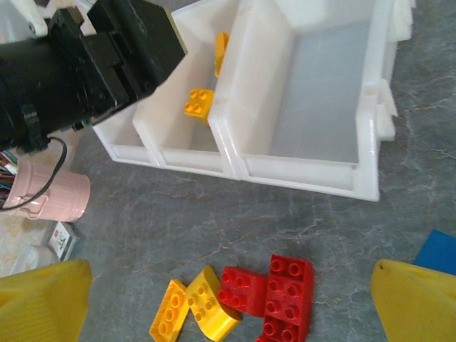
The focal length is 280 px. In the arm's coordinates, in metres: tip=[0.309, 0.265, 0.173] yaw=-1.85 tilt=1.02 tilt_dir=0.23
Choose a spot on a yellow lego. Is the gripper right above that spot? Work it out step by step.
Yellow lego: at (173, 310)
Spot straight below the gripper: (360, 276)
Offset right in the image ≈ -0.188 m
Offset up in the image ≈ -0.032 m
Image right, in the arm's axes = (cos(yaw), sin(yaw)) = (cos(-1.85), sin(-1.85)) = (-0.276, -0.961)
Image up, in the arm's axes = (-sin(yaw), cos(yaw)) = (0.961, -0.276)
Move = offset right * image right + offset up * image up = -0.188 * (-0.276, -0.961) + (-0.032) * (0.961, -0.276) = (0.021, 0.190) m
Target = tip + move = (0.309, 0.265) + (0.021, 0.190) = (0.330, 0.455) m
Distance to move = sqrt(0.021^2 + 0.190^2) = 0.191 m
Lined up (within 0.02 m)? 0.191 >= 0.02, so no
